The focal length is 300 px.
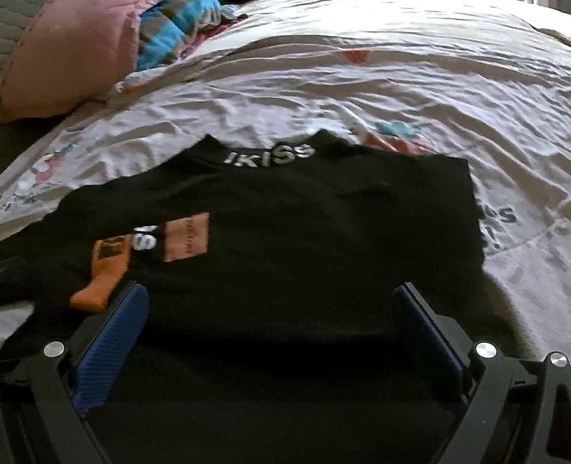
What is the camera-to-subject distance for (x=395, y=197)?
23.8 cm

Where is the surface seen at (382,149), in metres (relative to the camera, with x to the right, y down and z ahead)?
(0.100, -0.083, 0.291)

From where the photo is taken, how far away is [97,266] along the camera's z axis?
24.7 cm

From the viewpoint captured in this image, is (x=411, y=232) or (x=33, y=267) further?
(x=33, y=267)

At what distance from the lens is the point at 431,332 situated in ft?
0.272

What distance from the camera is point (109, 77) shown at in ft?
1.660

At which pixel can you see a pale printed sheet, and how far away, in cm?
(445, 85), 34.3 cm

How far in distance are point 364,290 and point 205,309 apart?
106mm

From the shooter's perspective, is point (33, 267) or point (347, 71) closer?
point (33, 267)

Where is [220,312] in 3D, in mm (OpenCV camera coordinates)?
(-42, 53, 192)

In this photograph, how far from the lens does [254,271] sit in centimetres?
21.8

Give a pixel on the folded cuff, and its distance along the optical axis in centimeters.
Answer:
(103,273), 24.1 centimeters

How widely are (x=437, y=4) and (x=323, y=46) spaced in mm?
681

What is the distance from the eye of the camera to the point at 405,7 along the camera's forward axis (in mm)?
730

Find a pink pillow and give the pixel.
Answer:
(85,31)

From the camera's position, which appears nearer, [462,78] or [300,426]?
[300,426]

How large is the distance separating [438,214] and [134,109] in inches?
21.11

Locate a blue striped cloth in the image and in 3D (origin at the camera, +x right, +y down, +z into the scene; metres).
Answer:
(179, 16), at (-0.270, -0.550, 0.599)

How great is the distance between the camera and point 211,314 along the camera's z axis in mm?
190

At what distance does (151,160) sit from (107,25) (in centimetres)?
41.7

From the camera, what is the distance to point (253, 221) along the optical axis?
0.253m
